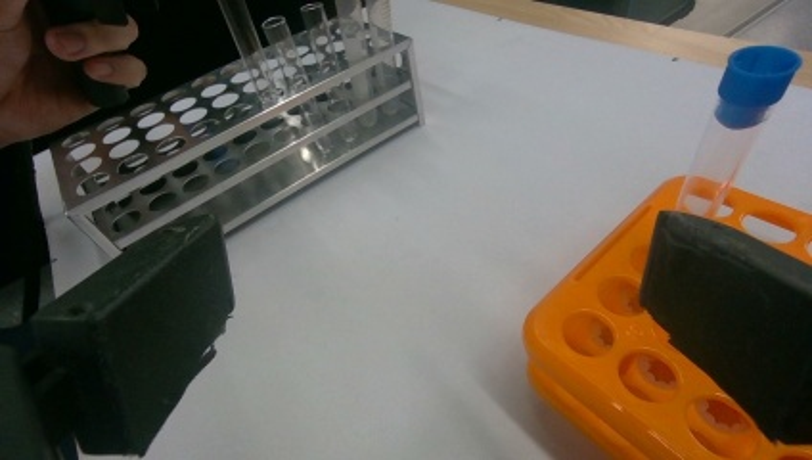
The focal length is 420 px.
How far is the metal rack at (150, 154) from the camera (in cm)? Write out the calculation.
True span ≈ 24.1 cm
Edge pixels: (71, 219), (414, 62)
Span in pixels = sqrt((414 - 71)^2 + (219 - 62)^2) = 377 px
Distance = focal length * true span / span in pixels = 420 * 24.1 / 377 = 26.8 cm
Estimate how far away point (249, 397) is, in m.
0.210
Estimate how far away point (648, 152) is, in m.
0.282
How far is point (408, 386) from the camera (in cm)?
20.0
